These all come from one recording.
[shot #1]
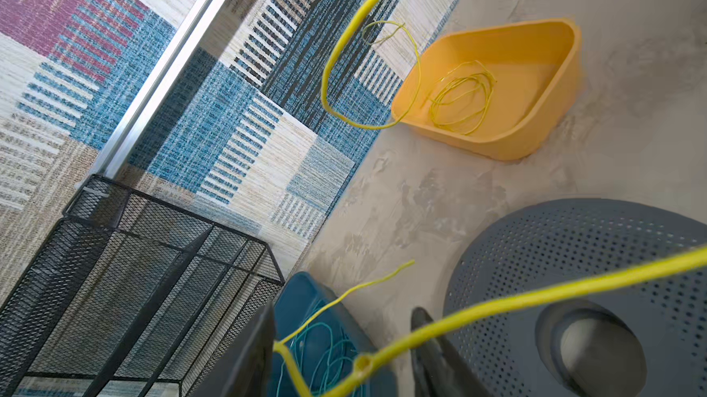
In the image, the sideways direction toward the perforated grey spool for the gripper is right.
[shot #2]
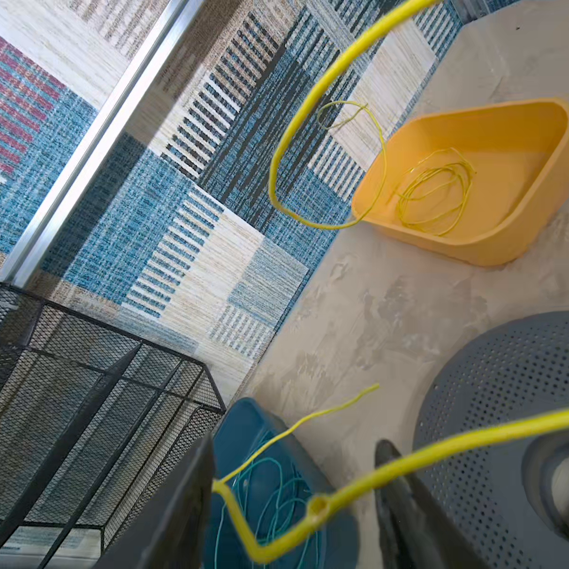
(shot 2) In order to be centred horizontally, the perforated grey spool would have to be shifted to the left.
